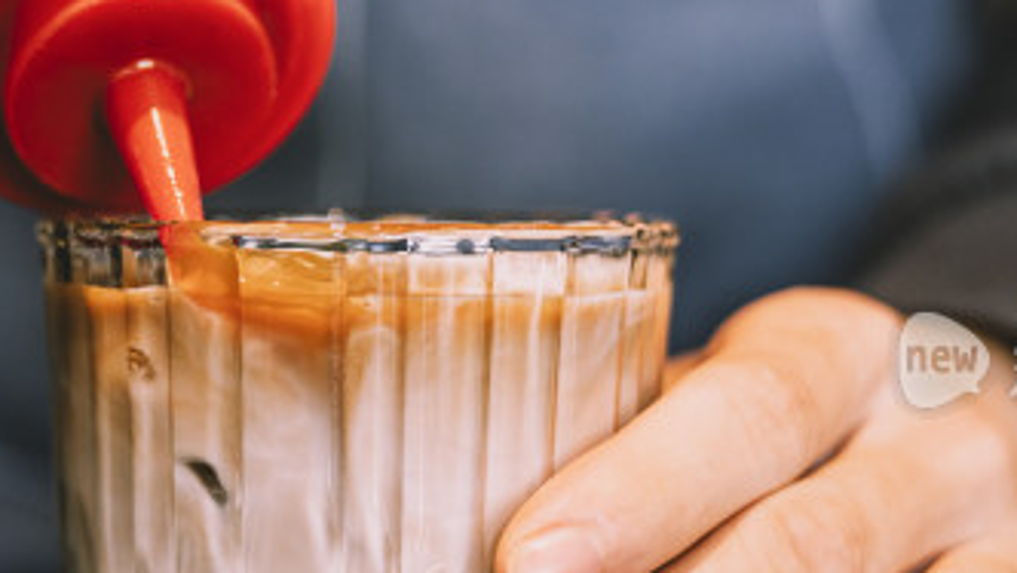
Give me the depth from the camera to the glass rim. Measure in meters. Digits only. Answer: 0.327
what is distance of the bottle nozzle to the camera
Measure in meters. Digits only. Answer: 0.313
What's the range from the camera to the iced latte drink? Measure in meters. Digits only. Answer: 0.309
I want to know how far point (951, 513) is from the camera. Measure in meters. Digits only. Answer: 0.341
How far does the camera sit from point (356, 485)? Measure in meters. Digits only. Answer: 0.307
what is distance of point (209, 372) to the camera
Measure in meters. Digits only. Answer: 0.309
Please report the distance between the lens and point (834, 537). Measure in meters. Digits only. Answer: 0.324
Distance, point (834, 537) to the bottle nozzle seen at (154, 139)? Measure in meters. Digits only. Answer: 0.109
